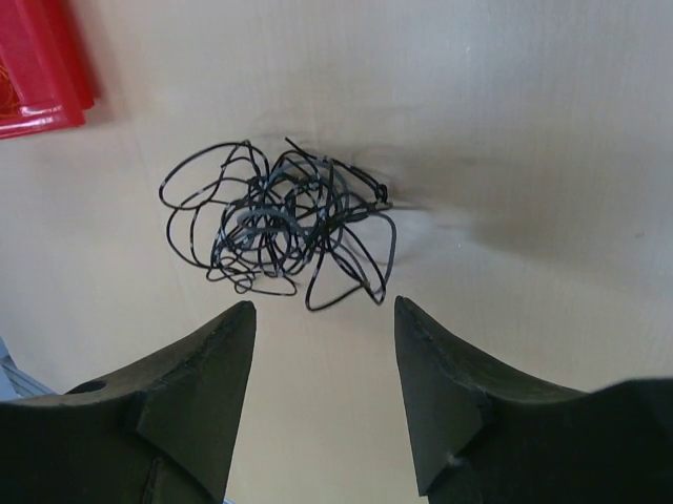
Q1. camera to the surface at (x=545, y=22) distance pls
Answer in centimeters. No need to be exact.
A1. ~13 centimeters

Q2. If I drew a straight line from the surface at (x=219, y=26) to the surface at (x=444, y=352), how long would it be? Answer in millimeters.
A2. ~179 millimeters

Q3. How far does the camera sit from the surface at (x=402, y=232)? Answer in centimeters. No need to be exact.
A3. ~19 centimeters

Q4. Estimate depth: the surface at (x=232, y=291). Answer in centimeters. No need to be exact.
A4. ~27 centimeters

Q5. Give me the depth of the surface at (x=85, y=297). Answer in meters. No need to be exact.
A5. ~0.40 meters

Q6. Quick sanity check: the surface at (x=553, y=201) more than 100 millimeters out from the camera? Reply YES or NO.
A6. YES

